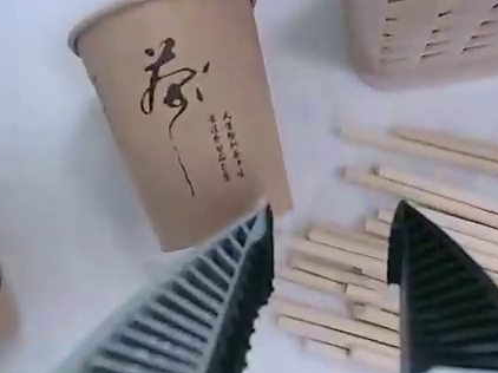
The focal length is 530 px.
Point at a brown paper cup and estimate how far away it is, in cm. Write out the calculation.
Location: (172, 57)
Edges: (116, 137), (267, 85)
Apparent size = sqrt((267 - 116)^2 + (137 - 85)^2) = 160 px
True size ≈ 5.6 cm
Depth = focal length * true size / apparent size = 530 * 5.6 / 160 = 18.6 cm
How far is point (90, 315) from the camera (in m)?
0.239
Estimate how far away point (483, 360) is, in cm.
8.2
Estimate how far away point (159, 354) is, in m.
0.086
